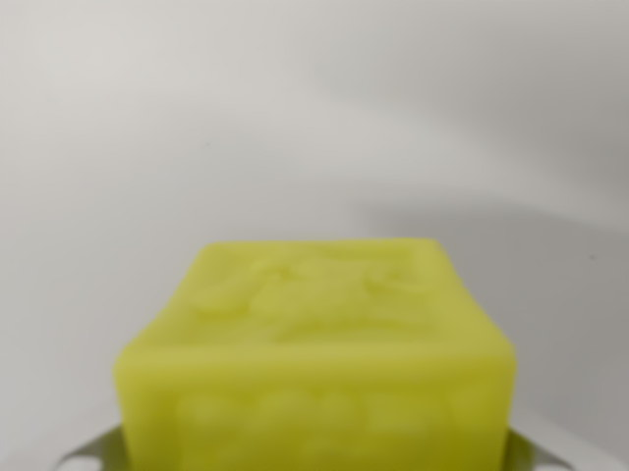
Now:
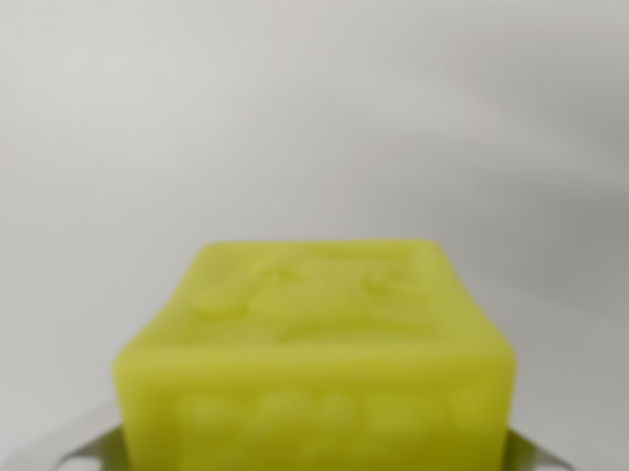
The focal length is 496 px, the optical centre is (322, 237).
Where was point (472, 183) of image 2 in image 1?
[578, 247]
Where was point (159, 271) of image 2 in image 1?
[50, 387]
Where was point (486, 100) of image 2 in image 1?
[612, 104]
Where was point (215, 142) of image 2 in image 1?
[133, 178]
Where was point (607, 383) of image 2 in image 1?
out of view
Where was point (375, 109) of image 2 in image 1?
[413, 120]
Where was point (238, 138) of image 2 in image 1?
[172, 171]
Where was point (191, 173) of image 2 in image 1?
[93, 229]
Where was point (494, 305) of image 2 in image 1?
[603, 440]
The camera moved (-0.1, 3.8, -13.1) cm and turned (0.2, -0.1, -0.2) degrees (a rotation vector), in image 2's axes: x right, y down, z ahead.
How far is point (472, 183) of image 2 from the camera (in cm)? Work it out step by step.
In image 1: (578, 247)
Lens distortion: small
Without the rotation = (578, 247) rotated by (-0.2, 0.1, 0.2) degrees = (579, 250)
Parallax in x = 579 − 472 = 107 px
Pixels from centre = 579 − 322 = 257 px
Depth = (focal length × move right − pixels from centre × move ahead) ÷ parallax = (496 × (-0.1) − 257 × (-13.1)) ÷ 107 = (-49.6 − (-3366.7)) ÷ 107 = 3317.1 ÷ 107 = 31.0 cm
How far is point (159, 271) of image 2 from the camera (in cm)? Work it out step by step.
In image 1: (50, 387)
Lens distortion: small
Without the rotation = (50, 387) rotated by (-0.2, 0.1, 0.2) degrees = (50, 388)
Parallax in y = 388 − 271 = 117 px
Pixels from centre = 388 − 237 = 151 px
Depth = (focal length × move down − pixels from centre × move ahead) ÷ parallax = (496 × 3.8 − 151 × (-13.1)) ÷ 117 = (1884.8 − (-1978.1)) ÷ 117 = 3862.9 ÷ 117 = 33.0 cm
